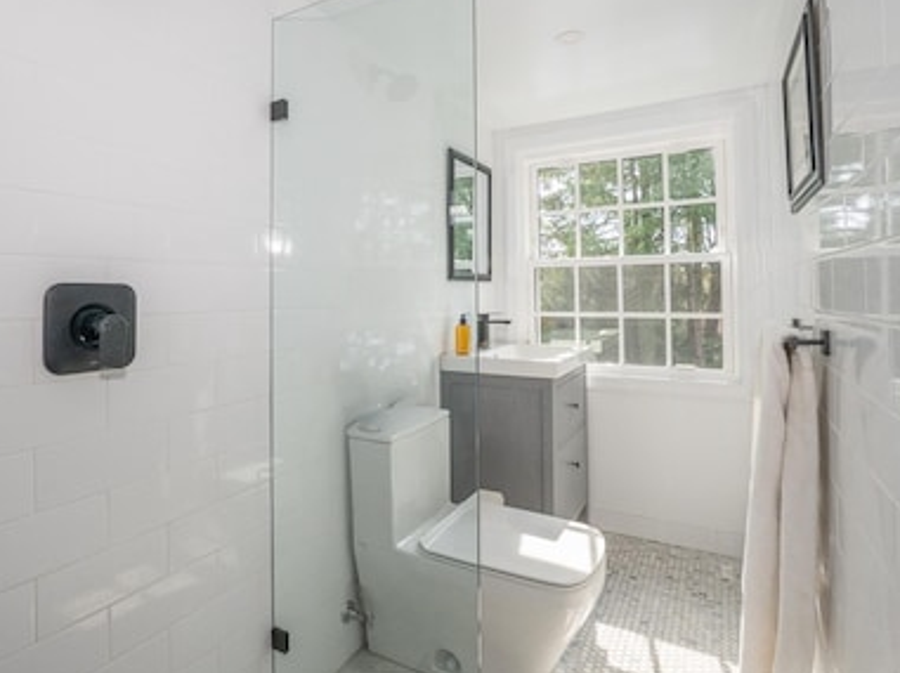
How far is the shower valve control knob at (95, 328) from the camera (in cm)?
109.2
